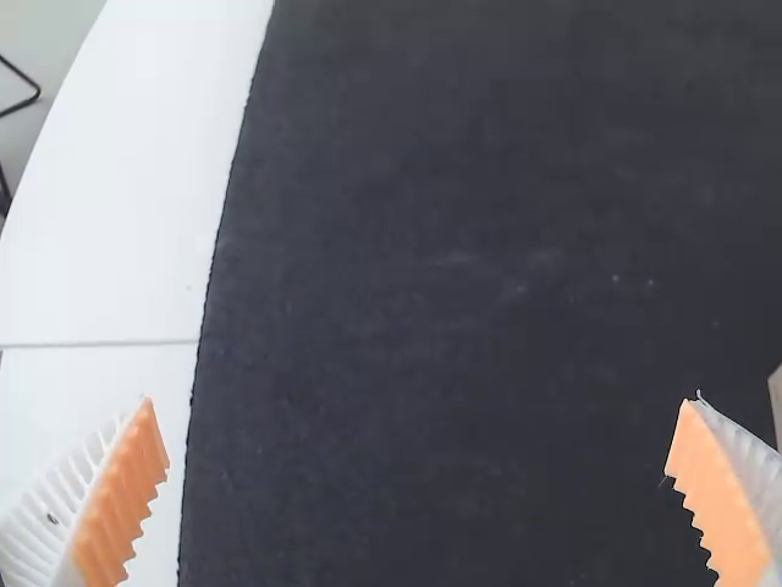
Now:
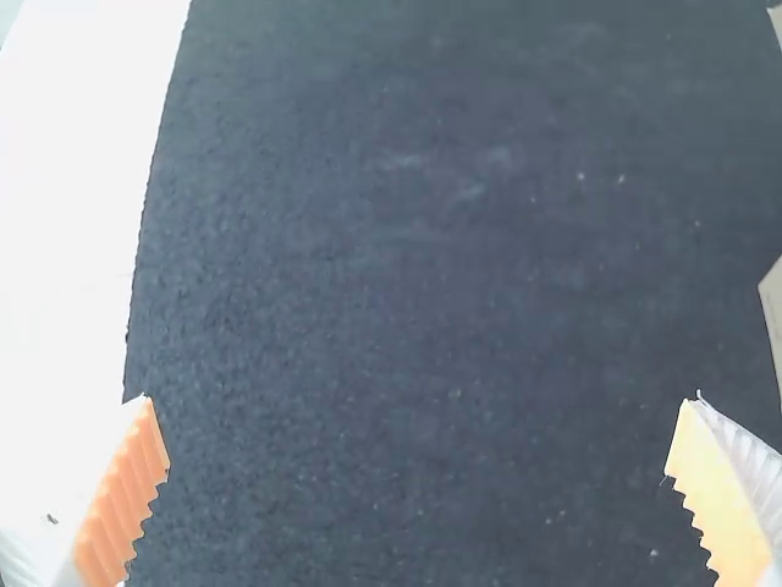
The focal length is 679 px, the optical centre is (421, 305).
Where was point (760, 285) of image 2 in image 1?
[769, 379]
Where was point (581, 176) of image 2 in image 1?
[615, 279]
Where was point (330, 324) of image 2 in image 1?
[383, 405]
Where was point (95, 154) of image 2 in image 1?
[160, 221]
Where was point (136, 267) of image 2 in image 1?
[201, 336]
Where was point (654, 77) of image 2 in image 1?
[686, 182]
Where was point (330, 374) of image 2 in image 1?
[381, 450]
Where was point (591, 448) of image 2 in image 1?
[607, 524]
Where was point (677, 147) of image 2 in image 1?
[702, 252]
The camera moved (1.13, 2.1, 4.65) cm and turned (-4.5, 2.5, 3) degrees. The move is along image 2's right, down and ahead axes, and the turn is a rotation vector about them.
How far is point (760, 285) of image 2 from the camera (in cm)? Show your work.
Same point in image 1: (769, 379)
Lens distortion: too large to triangulate
Depth by eye ≈ 36.9 cm
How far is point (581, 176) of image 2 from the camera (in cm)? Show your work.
Same point in image 1: (615, 279)
Lens distortion: too large to triangulate
Depth by eye ≈ 40.8 cm
